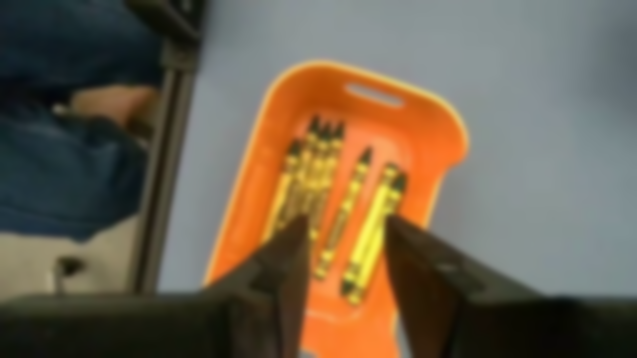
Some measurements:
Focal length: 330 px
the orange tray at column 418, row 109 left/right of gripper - Right
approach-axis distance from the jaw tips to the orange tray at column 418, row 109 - 80 mm
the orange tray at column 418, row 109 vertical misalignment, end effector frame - 29 mm up
